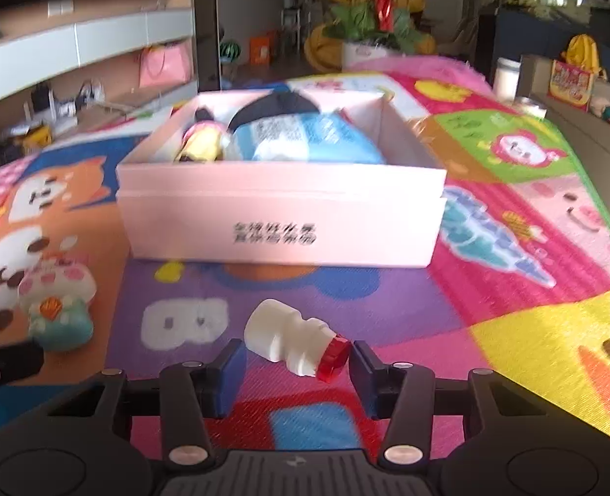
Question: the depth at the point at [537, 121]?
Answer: 535 mm.

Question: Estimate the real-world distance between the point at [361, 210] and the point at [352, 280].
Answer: 44 mm.

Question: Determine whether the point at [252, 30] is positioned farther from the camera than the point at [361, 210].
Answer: Yes.

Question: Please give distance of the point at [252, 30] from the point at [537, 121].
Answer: 4403 mm.

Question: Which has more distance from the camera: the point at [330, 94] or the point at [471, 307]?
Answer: The point at [330, 94].

